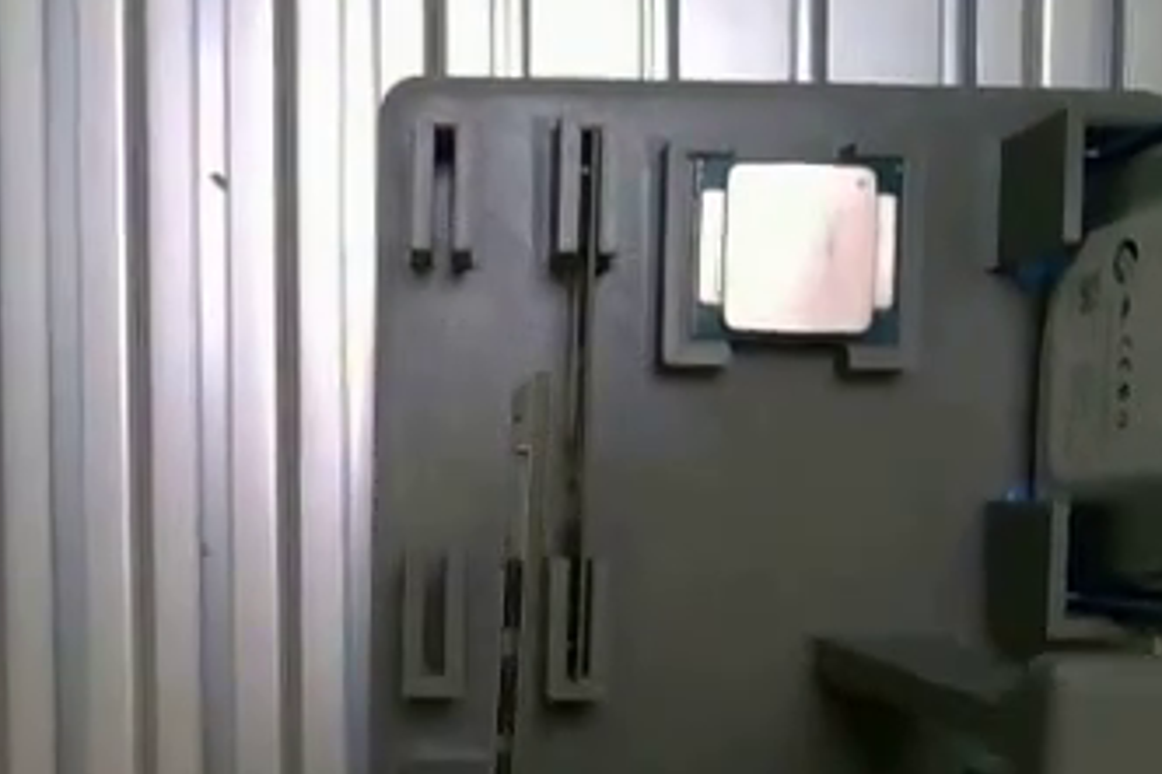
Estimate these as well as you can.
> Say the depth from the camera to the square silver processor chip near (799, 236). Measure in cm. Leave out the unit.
34.5
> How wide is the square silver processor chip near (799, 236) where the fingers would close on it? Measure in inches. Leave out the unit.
2.0
